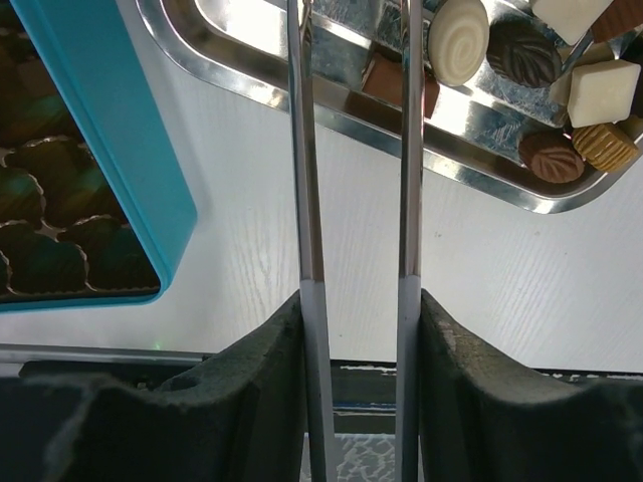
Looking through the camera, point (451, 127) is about 226 mm away.
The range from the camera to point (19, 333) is 364 mm.
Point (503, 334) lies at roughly 340 mm from the camera.
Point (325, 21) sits 198 mm from the camera.
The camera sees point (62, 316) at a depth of 348 mm.
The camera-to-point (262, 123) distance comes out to 234 mm.
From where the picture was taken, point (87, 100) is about 173 mm away.
